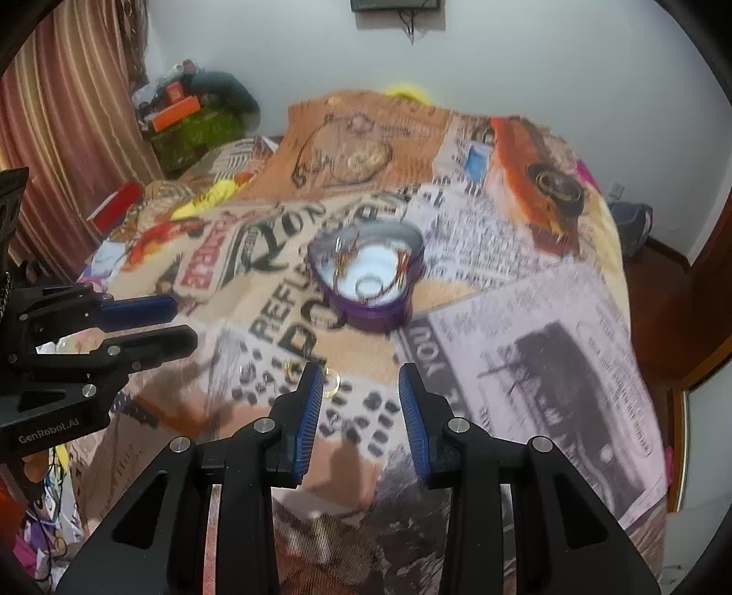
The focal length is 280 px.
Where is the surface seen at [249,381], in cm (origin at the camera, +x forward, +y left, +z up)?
(18.8, 7.7, -5.7)

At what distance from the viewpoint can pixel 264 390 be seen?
18.3 centimetres

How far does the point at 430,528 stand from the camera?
0.106 meters

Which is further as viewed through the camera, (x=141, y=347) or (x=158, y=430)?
(x=158, y=430)

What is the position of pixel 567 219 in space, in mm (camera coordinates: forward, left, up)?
(426, -417, 164)

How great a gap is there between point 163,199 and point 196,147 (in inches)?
19.82

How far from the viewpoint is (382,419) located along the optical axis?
0.556ft

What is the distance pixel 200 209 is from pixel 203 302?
35.3cm

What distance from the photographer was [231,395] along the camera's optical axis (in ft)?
0.586

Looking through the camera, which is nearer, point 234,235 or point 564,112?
point 234,235

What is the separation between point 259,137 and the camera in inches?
35.35

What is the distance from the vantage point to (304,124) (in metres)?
0.569

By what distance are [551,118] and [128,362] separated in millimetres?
1565

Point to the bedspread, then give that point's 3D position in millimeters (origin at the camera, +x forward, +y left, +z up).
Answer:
[526, 321], at (203, -140, -15)

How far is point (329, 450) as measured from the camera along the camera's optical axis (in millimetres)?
157

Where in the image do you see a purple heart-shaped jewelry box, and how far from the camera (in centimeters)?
(366, 279), 22.5 centimeters

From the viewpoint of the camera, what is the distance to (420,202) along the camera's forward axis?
341mm

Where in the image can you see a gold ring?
(331, 383)

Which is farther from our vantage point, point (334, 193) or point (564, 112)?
point (564, 112)

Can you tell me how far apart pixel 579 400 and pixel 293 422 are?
196 millimetres
